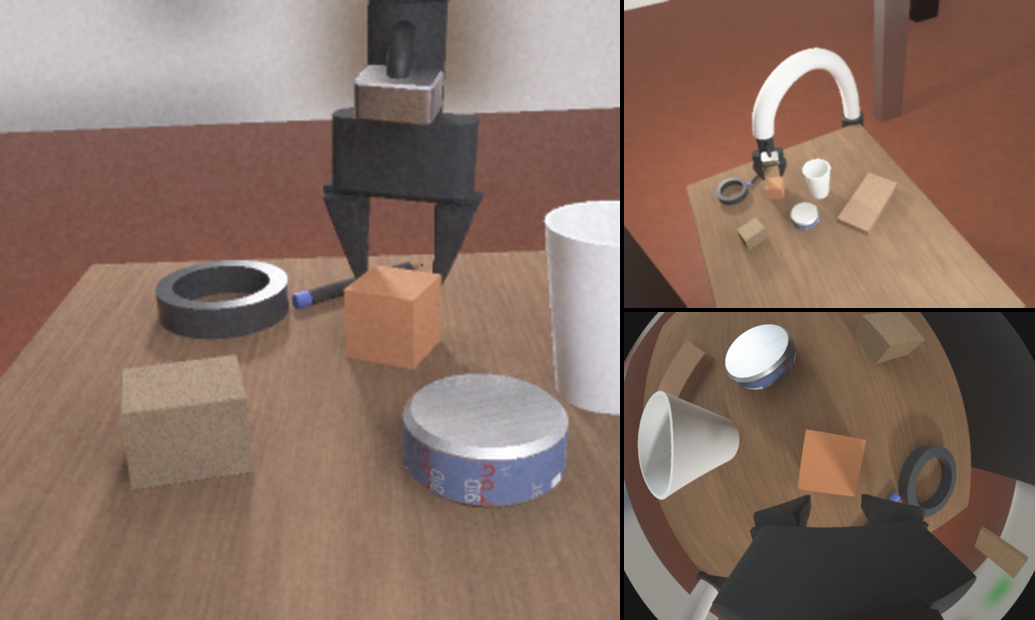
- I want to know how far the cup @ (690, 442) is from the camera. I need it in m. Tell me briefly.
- Maybe 0.065 meters.
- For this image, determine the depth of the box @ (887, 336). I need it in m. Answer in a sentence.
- The camera is 0.098 meters from the box @ (887, 336).
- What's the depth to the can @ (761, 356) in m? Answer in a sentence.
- The can @ (761, 356) sits about 0.106 meters away.
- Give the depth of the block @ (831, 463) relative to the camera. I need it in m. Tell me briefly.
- Looks like 0.116 meters.
